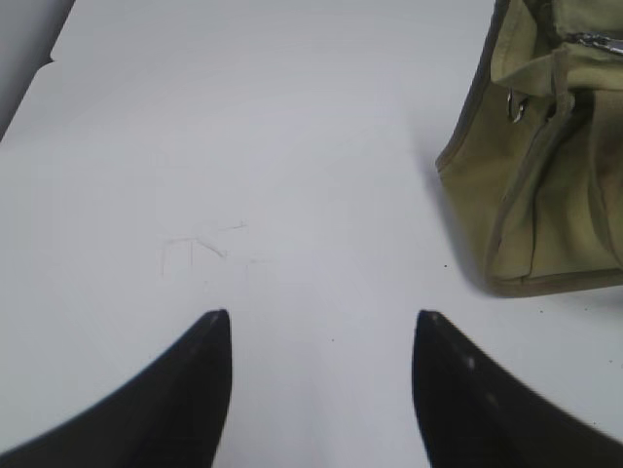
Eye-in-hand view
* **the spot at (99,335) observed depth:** 0.355 m.
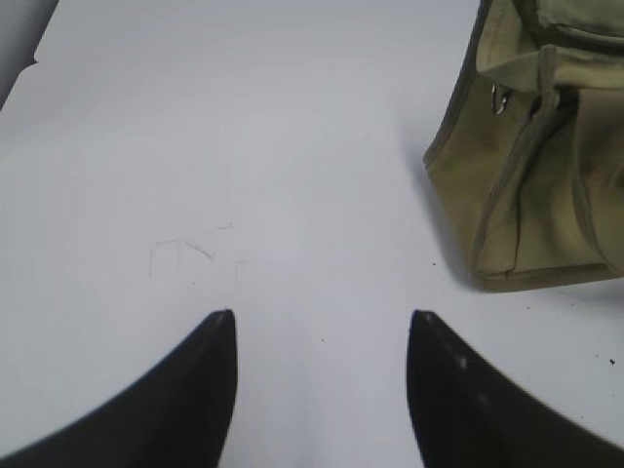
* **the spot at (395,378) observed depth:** 0.324 m.
